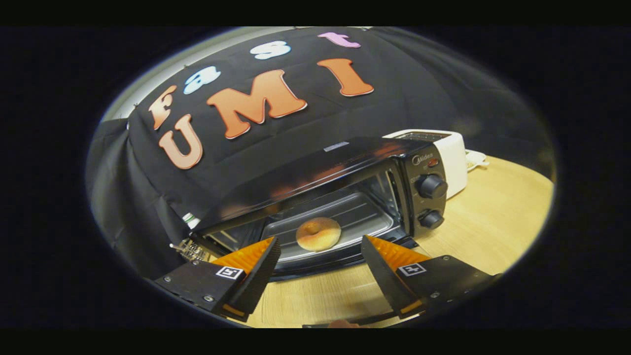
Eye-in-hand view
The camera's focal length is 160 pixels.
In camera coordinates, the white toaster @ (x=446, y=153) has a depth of 23 cm.
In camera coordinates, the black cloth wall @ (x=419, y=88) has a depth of 55 cm.
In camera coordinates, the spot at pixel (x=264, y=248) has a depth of 13 cm.
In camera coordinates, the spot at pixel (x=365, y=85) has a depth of 55 cm.
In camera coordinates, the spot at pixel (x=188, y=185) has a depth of 65 cm.
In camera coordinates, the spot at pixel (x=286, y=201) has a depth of 15 cm.
